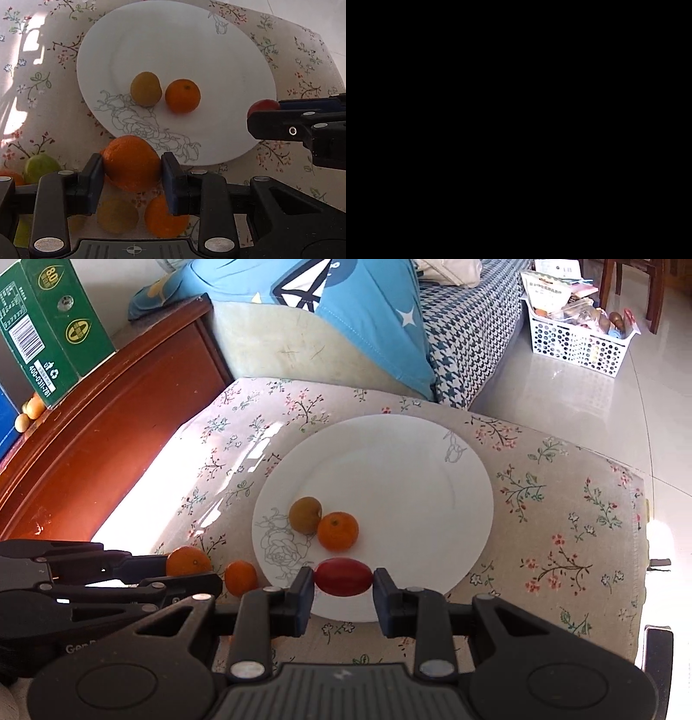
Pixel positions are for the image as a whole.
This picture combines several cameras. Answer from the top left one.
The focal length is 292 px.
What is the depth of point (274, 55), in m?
0.343
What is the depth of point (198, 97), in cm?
25.2
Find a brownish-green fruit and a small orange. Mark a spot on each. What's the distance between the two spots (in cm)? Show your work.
Brownish-green fruit: pixel (145, 89), depth ≈ 24.9 cm
Small orange: pixel (182, 96), depth ≈ 24.8 cm
Offset in the image plane ≈ 3.2 cm
Depth offset = 24.9 - 24.8 = 0.1 cm
Straight-line distance = sqrt(offset in the image plane^2 + depth offset^2) = sqrt(3.2^2 + 0.1^2) = 3.2 cm
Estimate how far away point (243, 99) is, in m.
0.281
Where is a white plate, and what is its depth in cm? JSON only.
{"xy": [211, 54], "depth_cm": 31.4}
